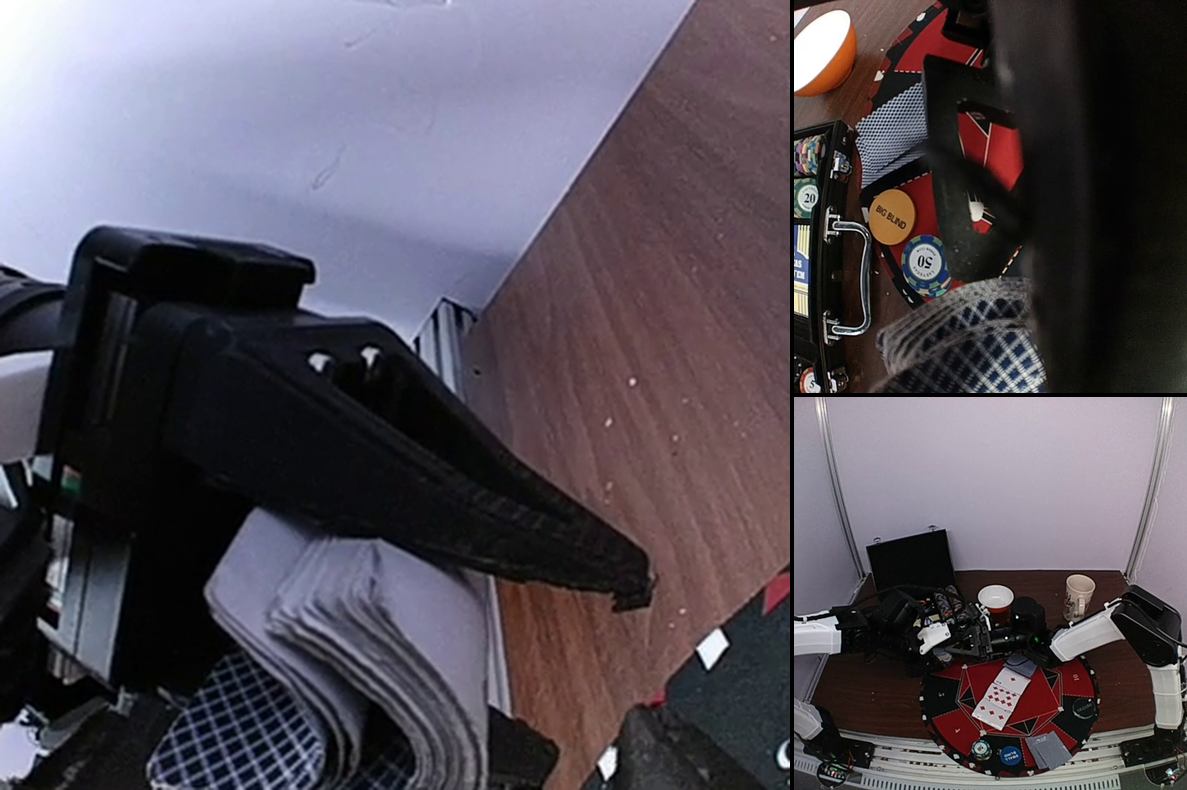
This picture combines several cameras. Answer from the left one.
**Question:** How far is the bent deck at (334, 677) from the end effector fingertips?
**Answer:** My estimate: 15 millimetres.

